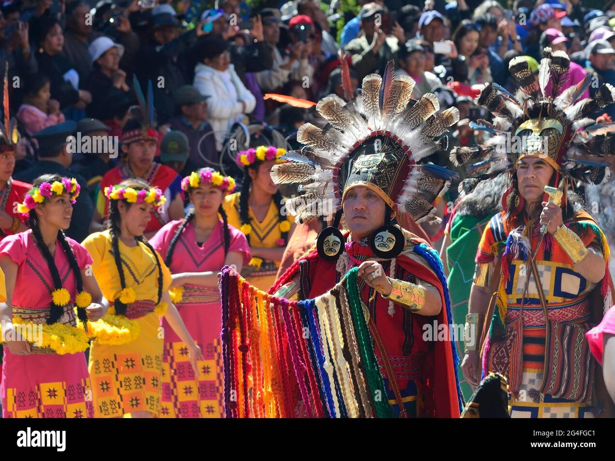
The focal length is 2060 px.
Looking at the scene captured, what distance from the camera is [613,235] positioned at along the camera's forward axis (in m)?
13.7

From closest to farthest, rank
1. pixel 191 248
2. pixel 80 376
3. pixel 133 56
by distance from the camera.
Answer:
pixel 80 376, pixel 191 248, pixel 133 56

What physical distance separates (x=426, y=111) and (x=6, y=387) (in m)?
3.96

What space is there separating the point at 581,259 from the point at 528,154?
3.21 ft

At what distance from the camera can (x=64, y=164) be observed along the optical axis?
56.1 feet

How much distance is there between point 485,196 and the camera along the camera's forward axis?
45.9 feet

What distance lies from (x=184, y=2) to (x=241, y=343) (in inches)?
595

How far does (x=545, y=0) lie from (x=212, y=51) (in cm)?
862

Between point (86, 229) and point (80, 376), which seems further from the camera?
point (86, 229)

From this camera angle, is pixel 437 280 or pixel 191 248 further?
pixel 191 248

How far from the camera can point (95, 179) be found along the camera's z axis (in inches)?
720

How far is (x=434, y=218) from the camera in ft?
32.0

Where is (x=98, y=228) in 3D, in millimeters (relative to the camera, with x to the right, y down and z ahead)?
(-1641, -13, 16202)

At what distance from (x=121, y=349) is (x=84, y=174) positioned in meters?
4.35

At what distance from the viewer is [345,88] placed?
15.5 metres

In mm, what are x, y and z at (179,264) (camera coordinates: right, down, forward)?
(-944, 251, 15226)

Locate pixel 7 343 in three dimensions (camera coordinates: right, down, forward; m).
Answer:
(-1.73, 0.65, 11.93)

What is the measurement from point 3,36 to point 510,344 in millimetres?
9076

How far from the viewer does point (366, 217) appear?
9.16 meters

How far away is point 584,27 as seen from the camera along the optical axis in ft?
96.5

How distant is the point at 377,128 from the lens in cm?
962
